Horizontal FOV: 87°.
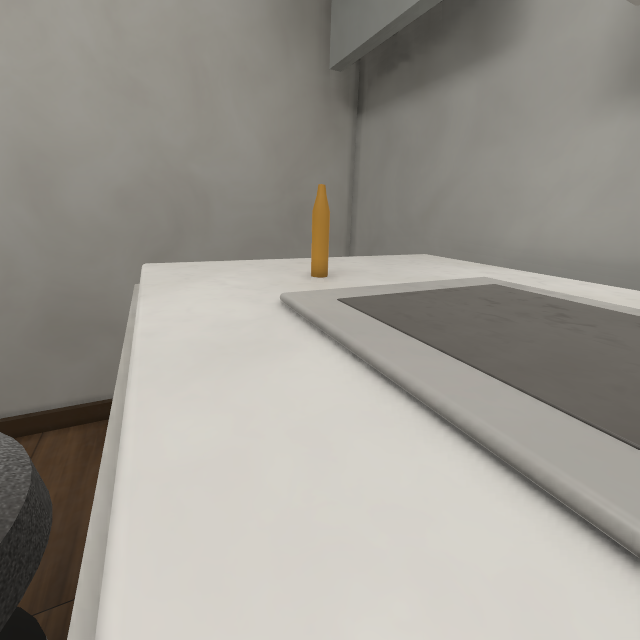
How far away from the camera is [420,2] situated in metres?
1.024

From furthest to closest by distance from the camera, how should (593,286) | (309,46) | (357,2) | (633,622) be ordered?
(309,46) → (357,2) → (593,286) → (633,622)

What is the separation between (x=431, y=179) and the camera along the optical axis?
1335 mm

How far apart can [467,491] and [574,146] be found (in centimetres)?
108.0

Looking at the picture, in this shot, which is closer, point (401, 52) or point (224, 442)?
point (224, 442)

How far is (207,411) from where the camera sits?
0.732ft

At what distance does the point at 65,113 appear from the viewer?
125.3 centimetres

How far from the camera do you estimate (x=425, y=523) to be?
0.147 metres

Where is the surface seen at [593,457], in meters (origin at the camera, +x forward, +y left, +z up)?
(0.169, -0.138, -0.070)

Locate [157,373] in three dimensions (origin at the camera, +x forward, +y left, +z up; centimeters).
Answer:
(27.2, 13.3, -4.4)

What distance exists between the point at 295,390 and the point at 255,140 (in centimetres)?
161.4

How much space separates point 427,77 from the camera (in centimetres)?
129.6

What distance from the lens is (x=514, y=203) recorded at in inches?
41.03

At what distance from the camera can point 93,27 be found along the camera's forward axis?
1219mm

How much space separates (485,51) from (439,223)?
54.5 centimetres

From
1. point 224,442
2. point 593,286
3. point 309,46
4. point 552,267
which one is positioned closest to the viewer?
point 224,442

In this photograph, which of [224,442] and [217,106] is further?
[217,106]

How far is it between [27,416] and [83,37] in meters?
1.531

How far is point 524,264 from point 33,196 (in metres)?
1.779

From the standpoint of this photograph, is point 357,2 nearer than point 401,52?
Yes

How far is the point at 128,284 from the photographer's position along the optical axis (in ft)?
4.948

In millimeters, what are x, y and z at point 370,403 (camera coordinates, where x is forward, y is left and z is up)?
(238, -36, -60)

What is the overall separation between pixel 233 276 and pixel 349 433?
0.531 metres
